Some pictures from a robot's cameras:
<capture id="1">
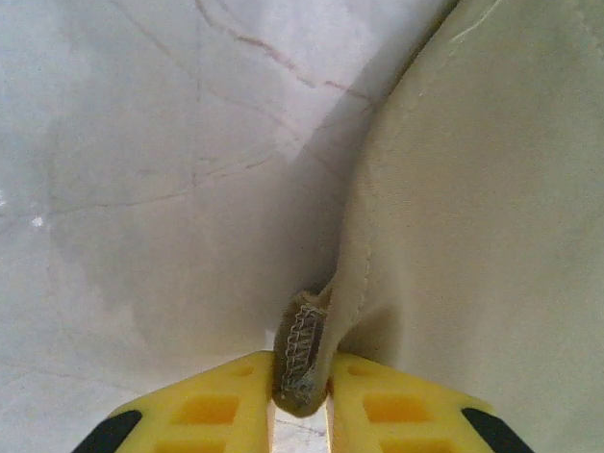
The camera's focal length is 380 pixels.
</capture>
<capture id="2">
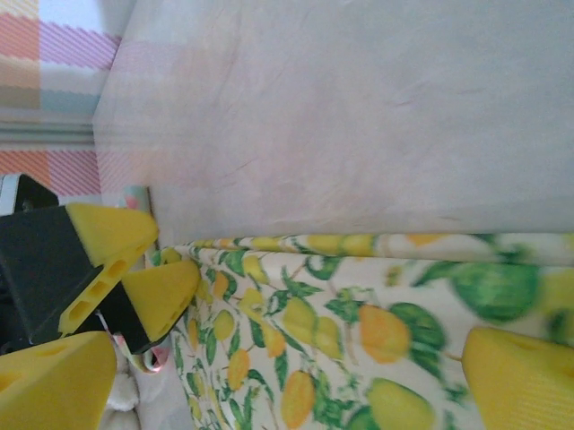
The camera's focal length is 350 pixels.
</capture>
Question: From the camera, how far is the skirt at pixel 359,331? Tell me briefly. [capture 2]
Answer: It's roughly 126 mm from the lens.

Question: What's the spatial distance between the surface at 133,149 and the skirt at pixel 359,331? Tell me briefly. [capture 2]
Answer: The distance is about 361 mm.

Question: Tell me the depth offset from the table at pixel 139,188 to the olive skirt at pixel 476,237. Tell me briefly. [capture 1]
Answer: The olive skirt at pixel 476,237 is 29 mm farther back.

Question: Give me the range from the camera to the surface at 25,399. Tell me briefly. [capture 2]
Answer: 64 mm or so.

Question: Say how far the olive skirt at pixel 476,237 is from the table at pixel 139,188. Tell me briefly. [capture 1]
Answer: Roughly 81 mm.

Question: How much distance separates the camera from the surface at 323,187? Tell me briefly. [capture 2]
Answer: It's roughly 149 mm from the lens.

